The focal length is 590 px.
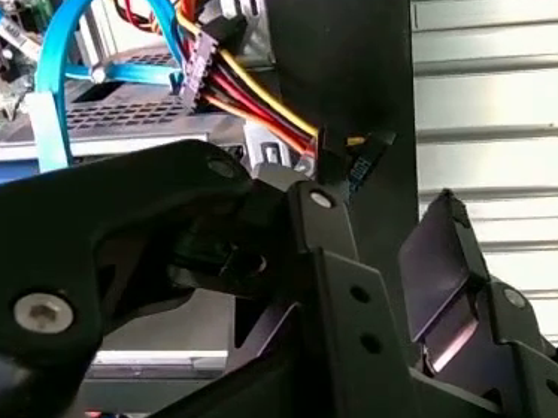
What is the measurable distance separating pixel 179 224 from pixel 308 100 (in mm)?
71

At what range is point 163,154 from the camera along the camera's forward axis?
10.7 centimetres

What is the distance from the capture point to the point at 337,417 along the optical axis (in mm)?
69

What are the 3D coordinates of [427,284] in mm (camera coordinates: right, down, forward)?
(35, 18, 135)

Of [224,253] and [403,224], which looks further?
[403,224]

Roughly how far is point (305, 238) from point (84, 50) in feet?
0.927

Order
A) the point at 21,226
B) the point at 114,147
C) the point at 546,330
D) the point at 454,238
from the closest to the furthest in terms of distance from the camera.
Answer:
the point at 21,226 → the point at 454,238 → the point at 114,147 → the point at 546,330

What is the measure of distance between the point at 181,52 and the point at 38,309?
0.161 metres

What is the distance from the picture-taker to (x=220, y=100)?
0.157 meters

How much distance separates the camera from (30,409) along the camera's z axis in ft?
0.220

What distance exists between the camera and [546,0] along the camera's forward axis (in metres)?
0.294

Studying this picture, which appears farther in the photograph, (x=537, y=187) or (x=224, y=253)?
(x=537, y=187)

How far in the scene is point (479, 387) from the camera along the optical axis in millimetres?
100

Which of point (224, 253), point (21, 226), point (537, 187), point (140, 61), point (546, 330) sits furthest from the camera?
point (546, 330)

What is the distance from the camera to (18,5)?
0.327 meters

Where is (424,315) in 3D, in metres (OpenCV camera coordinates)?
(0.033, 0.024, 0.130)

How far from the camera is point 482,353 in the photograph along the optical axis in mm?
105

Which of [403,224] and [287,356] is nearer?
[287,356]

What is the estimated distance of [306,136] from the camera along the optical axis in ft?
0.513

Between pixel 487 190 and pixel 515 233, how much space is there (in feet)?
0.122

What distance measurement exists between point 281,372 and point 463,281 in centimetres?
5.7

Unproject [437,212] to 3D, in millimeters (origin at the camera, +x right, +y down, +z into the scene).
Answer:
(40, 1, 147)

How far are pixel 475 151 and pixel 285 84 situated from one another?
215mm
